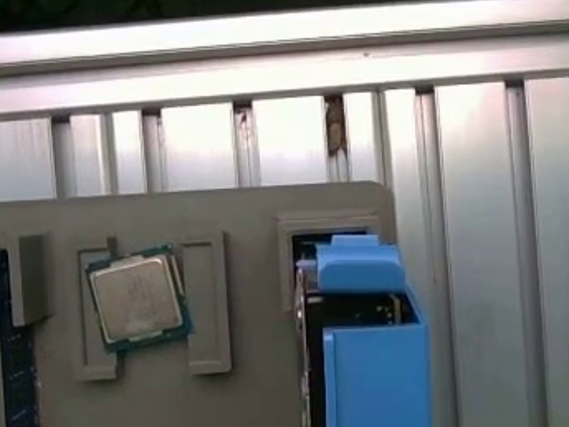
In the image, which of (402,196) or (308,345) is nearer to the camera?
(308,345)

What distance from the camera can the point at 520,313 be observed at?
0.935 ft

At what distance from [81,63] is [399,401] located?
224mm

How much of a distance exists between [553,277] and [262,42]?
0.544ft

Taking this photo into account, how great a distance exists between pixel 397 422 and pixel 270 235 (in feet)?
0.512

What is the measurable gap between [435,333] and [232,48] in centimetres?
15.4

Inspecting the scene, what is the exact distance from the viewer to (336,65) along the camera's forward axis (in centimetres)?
28.7

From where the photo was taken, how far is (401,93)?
11.28 inches

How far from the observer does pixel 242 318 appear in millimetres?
279

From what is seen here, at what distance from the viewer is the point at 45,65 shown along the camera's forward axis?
293mm

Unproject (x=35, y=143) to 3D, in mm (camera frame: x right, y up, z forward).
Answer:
(-109, 31, 294)

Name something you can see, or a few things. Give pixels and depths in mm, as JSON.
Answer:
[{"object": "grey holder plate", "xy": [212, 419], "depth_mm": 282}, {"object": "disk", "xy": [374, 369], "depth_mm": 129}, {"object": "CPU chip", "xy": [136, 298], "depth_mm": 271}]

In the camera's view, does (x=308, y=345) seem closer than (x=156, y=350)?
Yes

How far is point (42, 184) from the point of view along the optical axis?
0.293m

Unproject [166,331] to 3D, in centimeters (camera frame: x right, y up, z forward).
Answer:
(-4.8, -4.9, 27.2)

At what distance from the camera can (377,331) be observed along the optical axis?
129 mm

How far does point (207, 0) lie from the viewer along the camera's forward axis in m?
1.136
